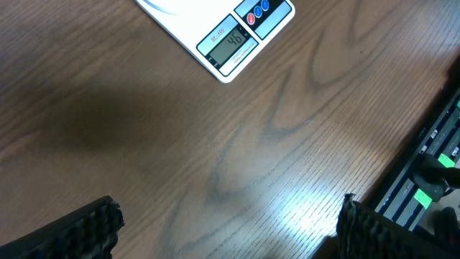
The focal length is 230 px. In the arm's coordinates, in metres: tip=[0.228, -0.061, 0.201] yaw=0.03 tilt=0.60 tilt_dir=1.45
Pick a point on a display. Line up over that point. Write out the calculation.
Display: at (233, 40)
Going straight down, the gripper lands at: (214, 177)
Offset right in the picture: about 0.021 m
Offset up in the picture: about 0.178 m
Picture right, in the arm's axes = (cos(yaw), sin(yaw)) = (cos(0.03), sin(0.03)) = (1.000, 0.030)
Picture up, in the arm's axes = (-sin(yaw), cos(yaw)) = (-0.030, 1.000)
Move = offset right * picture right + offset up * picture up = 0.021 * (1.000, 0.030) + 0.178 * (-0.030, 1.000) = (0.016, 0.179) m
Goal = tip + move = (0.228, -0.061) + (0.016, 0.179) = (0.244, 0.118) m
Distance to move = sqrt(0.016^2 + 0.179^2) = 0.180 m
Lined up before moving (within 0.02 m)? 0.180 >= 0.02, so no
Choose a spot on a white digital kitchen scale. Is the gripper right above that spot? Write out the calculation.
White digital kitchen scale: at (224, 29)
Going straight down, the gripper lands at: (214, 177)
Offset right in the picture: about 0.009 m
Offset up in the picture: about 0.193 m
Picture right, in the arm's axes = (cos(yaw), sin(yaw)) = (cos(0.03), sin(0.03)) = (1.000, 0.030)
Picture up, in the arm's axes = (-sin(yaw), cos(yaw)) = (-0.030, 1.000)
Move = offset right * picture right + offset up * picture up = 0.009 * (1.000, 0.030) + 0.193 * (-0.030, 1.000) = (0.003, 0.193) m
Goal = tip + move = (0.228, -0.061) + (0.003, 0.193) = (0.231, 0.132) m
Distance to move = sqrt(0.003^2 + 0.193^2) = 0.193 m
Lined up (within 0.02 m)? 0.193 >= 0.02, so no
